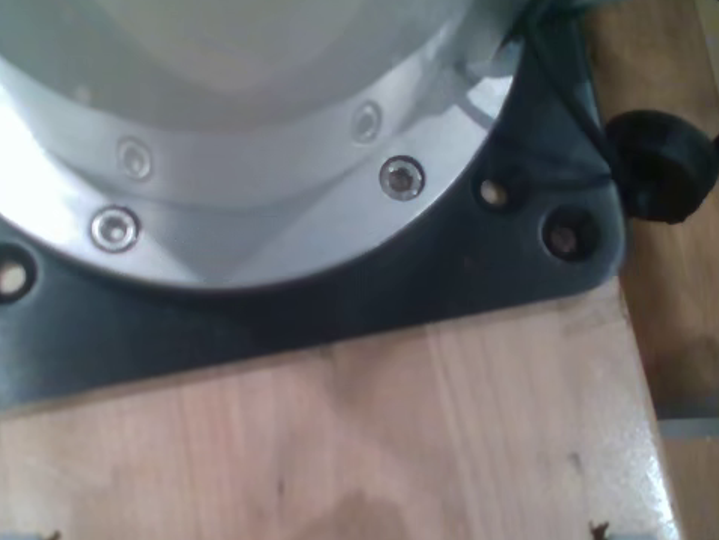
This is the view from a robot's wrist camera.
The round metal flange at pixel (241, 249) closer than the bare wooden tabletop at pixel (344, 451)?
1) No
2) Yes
2
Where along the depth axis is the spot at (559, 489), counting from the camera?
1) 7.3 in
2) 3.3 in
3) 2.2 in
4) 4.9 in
1
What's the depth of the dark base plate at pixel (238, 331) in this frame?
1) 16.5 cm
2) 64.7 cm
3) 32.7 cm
1
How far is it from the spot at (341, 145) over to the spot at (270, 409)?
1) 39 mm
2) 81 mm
2
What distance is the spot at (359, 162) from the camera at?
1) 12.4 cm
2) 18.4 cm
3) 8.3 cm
1
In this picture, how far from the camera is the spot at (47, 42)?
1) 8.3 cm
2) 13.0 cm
1
